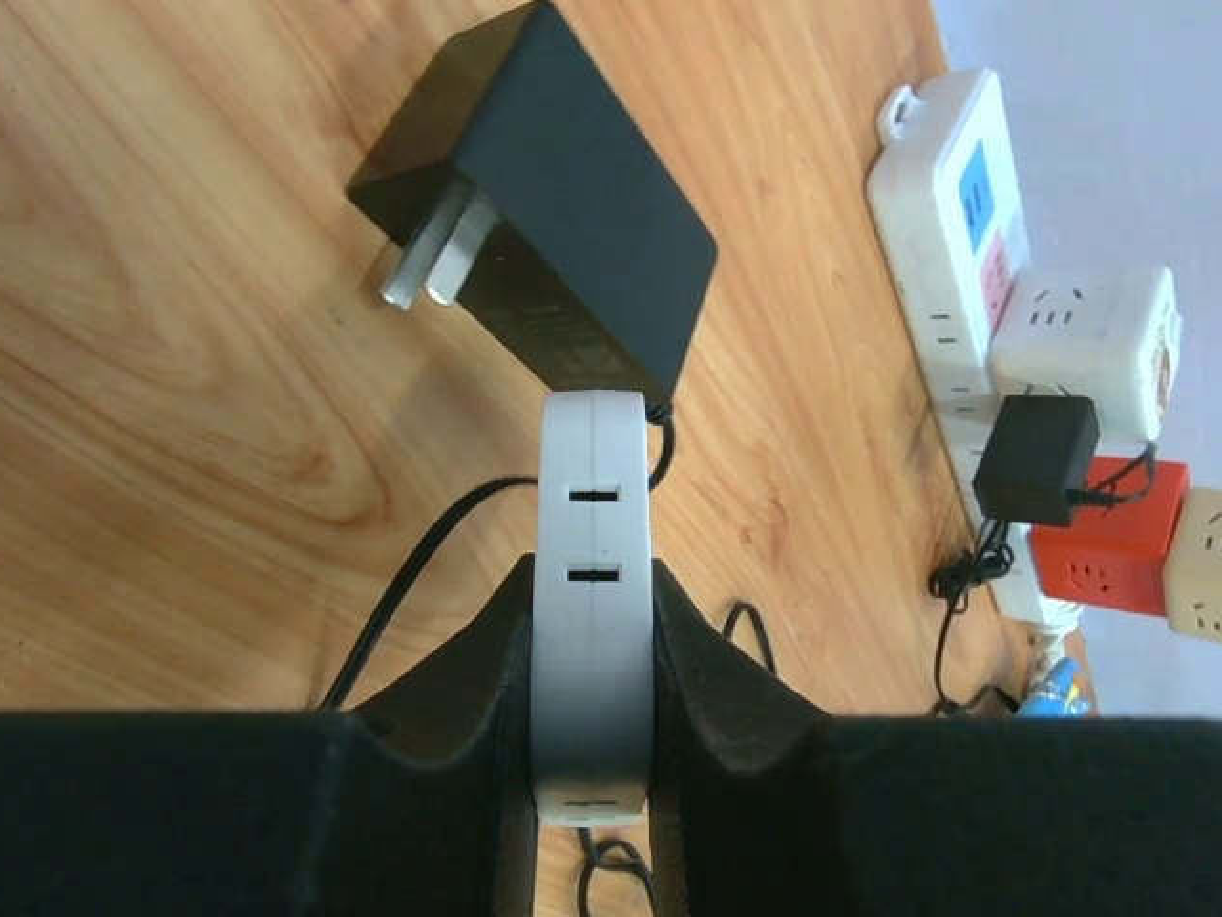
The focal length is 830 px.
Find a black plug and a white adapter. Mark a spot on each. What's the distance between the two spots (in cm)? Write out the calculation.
Black plug: pixel (1047, 430), depth ≈ 33.0 cm
White adapter: pixel (1087, 342), depth ≈ 32.0 cm
Gap across the image ≈ 3.6 cm
Depth gap = 33.0 - 32.0 = 1.0 cm
Total distance = √(gap across the image² + depth gap²) = √(3.6² + 1.0²) = 3.7 cm
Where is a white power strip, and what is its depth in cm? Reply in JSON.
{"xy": [940, 190], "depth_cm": 29.9}
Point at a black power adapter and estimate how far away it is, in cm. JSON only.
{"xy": [520, 190], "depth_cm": 14.4}
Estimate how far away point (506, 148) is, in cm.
14.2
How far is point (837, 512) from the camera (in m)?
0.318
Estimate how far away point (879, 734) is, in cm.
3.5
